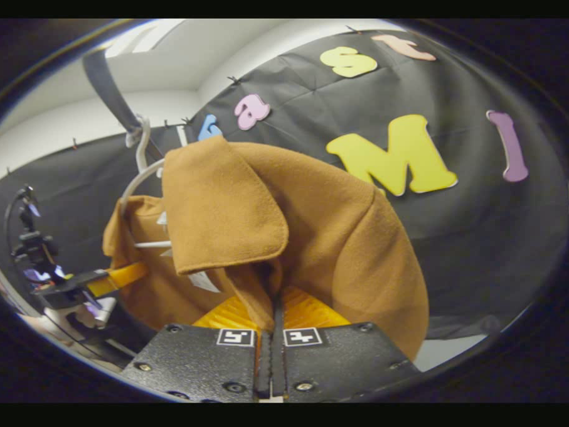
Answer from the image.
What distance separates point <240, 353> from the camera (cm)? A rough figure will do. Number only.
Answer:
5
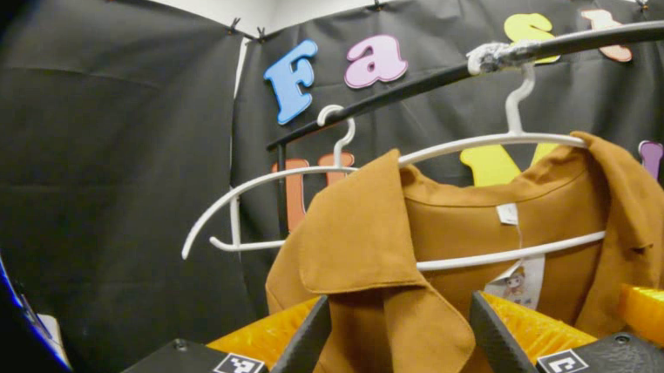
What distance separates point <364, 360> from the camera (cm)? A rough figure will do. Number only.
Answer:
16
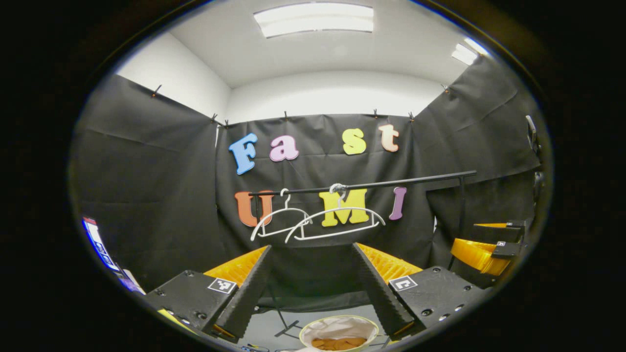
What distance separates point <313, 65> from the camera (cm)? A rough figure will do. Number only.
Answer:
161
